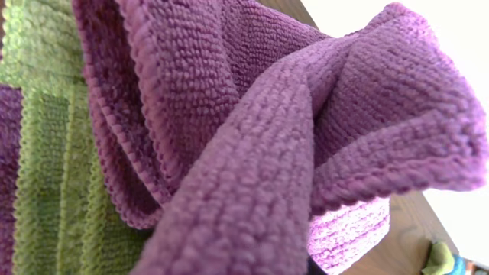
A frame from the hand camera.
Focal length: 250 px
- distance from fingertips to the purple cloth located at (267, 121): 0.05 m
